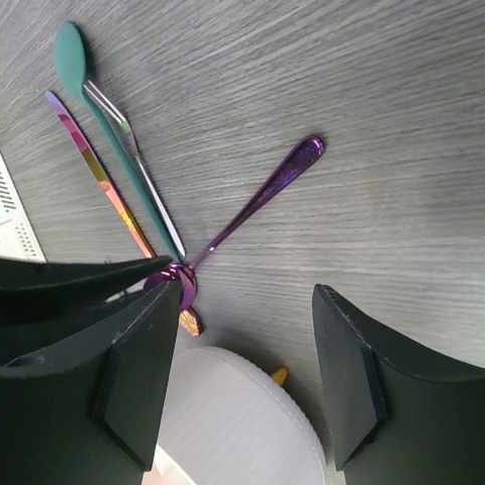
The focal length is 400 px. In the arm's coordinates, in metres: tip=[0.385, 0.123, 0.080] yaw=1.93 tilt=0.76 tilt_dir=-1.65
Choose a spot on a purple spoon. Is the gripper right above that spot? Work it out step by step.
Purple spoon: pixel (308, 151)
Spot straight below the gripper: (333, 224)
Error right in the image ~ -0.015 m
Error up in the image ~ 0.033 m
Image right, in the arm's axes = (cos(yaw), sin(yaw)) = (cos(1.93), sin(1.93)) = (-0.352, 0.936)
Image up, in the arm's axes = (-sin(yaw), cos(yaw)) = (-0.936, -0.352)
Move = error right * image right + error up * image up = -0.015 * (-0.352, 0.936) + 0.033 * (-0.936, -0.352) = (-0.026, -0.026) m
Goal = tip + move = (0.385, 0.123) + (-0.026, -0.026) = (0.359, 0.097) m
Length of the move = sqrt((-0.026)**2 + (-0.026)**2) = 0.037 m
Lined up (within 0.02 m)? 0.037 >= 0.02, so no
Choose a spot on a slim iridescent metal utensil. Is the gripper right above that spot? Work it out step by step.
Slim iridescent metal utensil: pixel (190, 318)
Spot straight below the gripper: (333, 224)
Error right in the image ~ -0.113 m
Error up in the image ~ -0.131 m
Image right, in the arm's axes = (cos(yaw), sin(yaw)) = (cos(1.93), sin(1.93)) = (-0.352, 0.936)
Image up, in the arm's axes = (-sin(yaw), cos(yaw)) = (-0.936, -0.352)
Move = error right * image right + error up * image up = -0.113 * (-0.352, 0.936) + (-0.131) * (-0.936, -0.352) = (0.162, -0.060) m
Goal = tip + move = (0.385, 0.123) + (0.162, -0.060) = (0.547, 0.063) m
Length of the move = sqrt(0.162**2 + (-0.060)**2) = 0.173 m
Lined up (within 0.02 m)? 0.173 >= 0.02, so no
